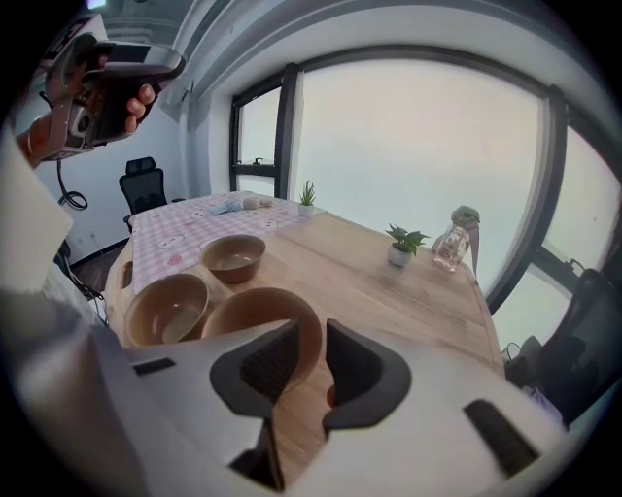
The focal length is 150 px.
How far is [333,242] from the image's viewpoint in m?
0.414

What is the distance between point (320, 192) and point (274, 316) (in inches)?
40.81

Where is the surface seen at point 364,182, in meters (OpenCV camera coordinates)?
(0.307, -0.396, 0.834)

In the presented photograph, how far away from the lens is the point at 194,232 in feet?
1.227

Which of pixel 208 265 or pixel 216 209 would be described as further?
pixel 216 209

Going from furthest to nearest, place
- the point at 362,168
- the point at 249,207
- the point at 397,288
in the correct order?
1. the point at 362,168
2. the point at 249,207
3. the point at 397,288

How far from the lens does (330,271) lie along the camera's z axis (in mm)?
295

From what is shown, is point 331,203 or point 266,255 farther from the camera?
point 331,203

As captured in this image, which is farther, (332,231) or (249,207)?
(249,207)

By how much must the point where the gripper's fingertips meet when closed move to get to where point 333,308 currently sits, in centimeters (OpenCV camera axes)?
(3.6, 4.1, 10.9)

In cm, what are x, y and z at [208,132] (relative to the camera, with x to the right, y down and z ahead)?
(-114.9, -124.2, 112.9)

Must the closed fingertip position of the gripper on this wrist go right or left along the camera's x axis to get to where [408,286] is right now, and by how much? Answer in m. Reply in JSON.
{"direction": "right", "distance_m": 0.204}

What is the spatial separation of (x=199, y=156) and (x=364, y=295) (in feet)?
7.639

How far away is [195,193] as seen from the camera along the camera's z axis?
69.82 inches

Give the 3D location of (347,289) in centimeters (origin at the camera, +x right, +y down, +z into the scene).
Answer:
(5.8, 7.6, 25.4)

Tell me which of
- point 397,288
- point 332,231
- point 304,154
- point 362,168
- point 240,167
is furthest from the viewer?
point 240,167

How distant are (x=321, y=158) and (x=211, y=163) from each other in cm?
130.2

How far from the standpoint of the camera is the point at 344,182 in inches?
35.80

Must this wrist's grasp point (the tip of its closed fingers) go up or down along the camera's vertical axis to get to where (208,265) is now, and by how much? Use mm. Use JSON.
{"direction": "up", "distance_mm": 21}

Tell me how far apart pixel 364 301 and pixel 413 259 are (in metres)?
0.252

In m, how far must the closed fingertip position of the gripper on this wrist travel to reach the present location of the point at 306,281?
0.156

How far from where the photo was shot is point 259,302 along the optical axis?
0.137 meters

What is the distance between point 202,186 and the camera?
157.4 cm

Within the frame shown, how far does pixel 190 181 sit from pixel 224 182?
701 millimetres

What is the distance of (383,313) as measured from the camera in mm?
212

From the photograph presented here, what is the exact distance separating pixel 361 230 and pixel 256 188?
1.327 metres

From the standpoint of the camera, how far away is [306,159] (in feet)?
3.341
